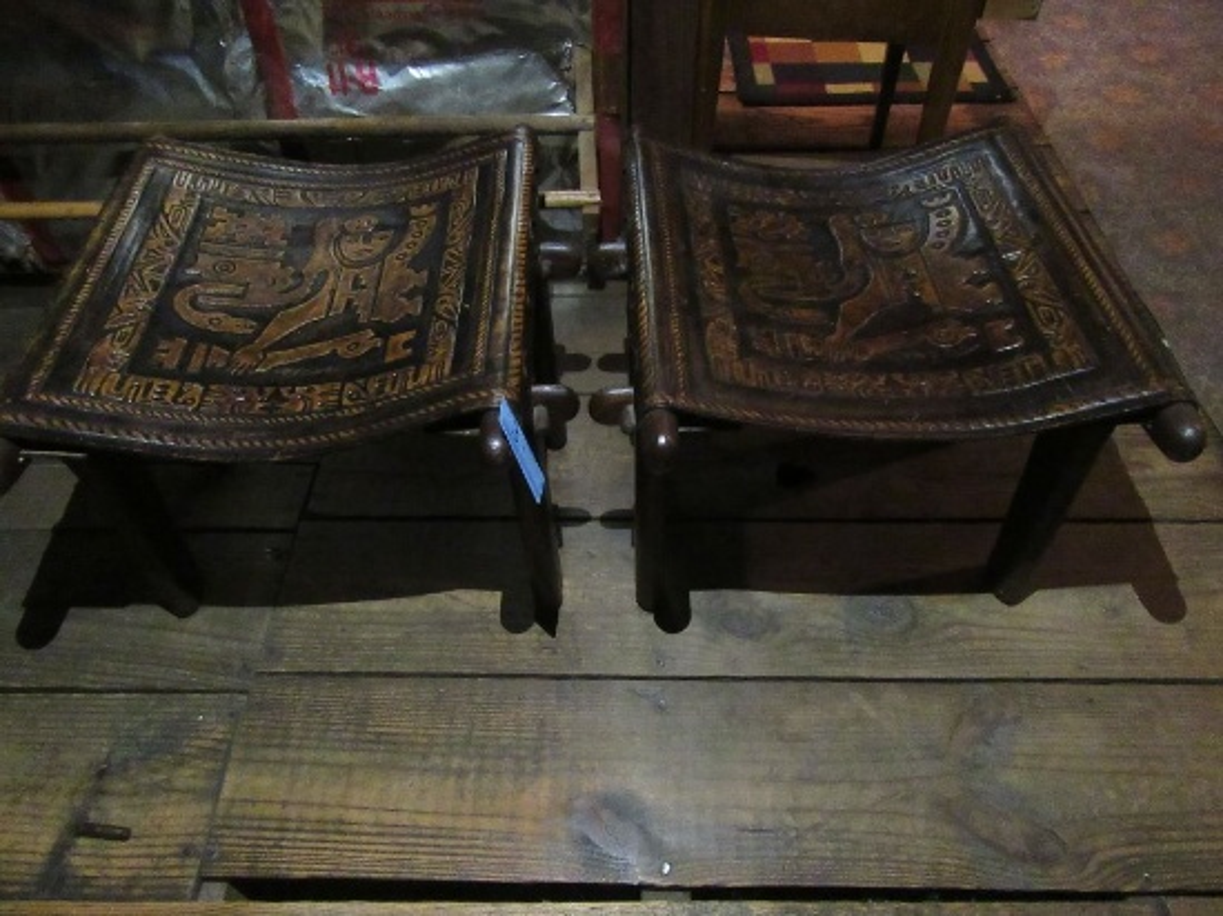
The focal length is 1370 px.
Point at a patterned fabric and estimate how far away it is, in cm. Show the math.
Pixel: (846, 72)
Endpoints: (732, 67), (1006, 83)
Size in the image = √((1006 - 732)² + (83 - 67)²) = 274 px
Actual size ≈ 38.6 cm
Distance = focal length × actual size / size in the image = 1370 × 38.6 / 274 = 193.0 cm
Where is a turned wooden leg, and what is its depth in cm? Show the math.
Pixel: (530, 523)
Endpoints: (496, 412), (554, 634)
Size in the image = √((554 - 496)² + (634 - 412)²) = 229 px
Actual size ≈ 20.2 cm
Distance = focal length × actual size / size in the image = 1370 × 20.2 / 229 = 120.8 cm
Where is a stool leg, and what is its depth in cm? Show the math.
Pixel: (654, 525)
Endpoints: (650, 412), (663, 630)
Size in the image = √((663 - 650)² + (630 - 412)²) = 218 px
Actual size ≈ 19.1 cm
Distance = focal length × actual size / size in the image = 1370 × 19.1 / 218 = 120.0 cm
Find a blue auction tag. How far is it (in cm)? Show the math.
Pixel: (521, 450)
Endpoints: (501, 403), (541, 499)
Size in the image = √((541 - 501)² + (499 - 403)²) = 104 px
Actual size ≈ 8.3 cm
Distance = focal length × actual size / size in the image = 1370 × 8.3 / 104 = 109.3 cm
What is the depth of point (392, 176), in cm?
132.5
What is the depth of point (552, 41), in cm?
154.3
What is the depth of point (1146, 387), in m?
1.08
